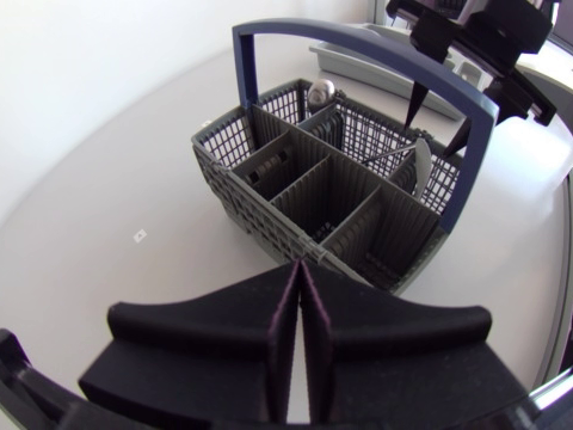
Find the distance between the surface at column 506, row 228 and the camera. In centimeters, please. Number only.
27.4
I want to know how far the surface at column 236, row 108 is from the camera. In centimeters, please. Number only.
26.1
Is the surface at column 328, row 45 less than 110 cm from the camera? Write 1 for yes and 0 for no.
1
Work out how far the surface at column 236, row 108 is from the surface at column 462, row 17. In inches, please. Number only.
9.0
